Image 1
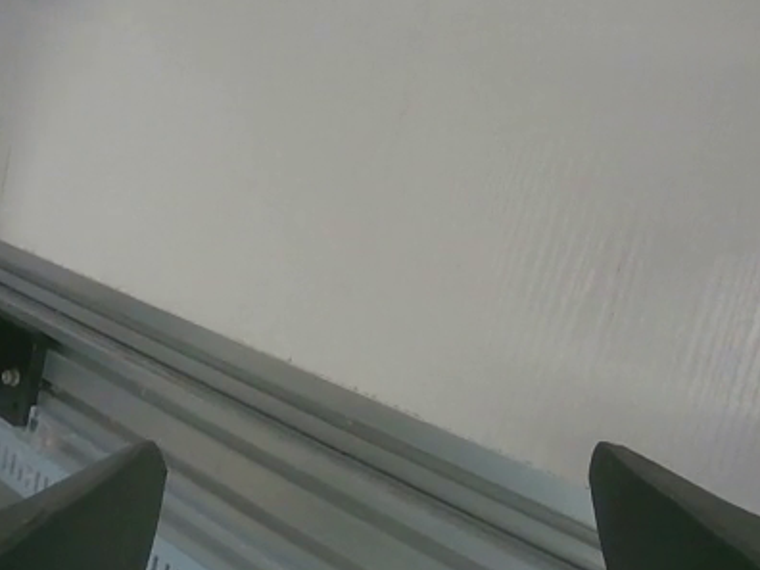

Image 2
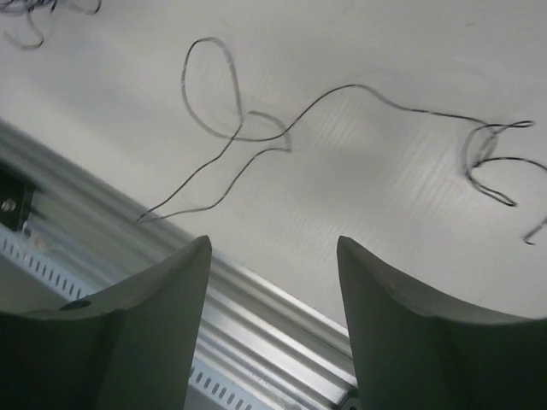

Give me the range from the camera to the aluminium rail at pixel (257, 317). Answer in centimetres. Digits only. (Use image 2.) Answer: 33.4
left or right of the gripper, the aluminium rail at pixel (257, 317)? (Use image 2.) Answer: left
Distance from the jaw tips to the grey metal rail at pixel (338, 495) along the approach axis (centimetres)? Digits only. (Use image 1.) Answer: 10.7
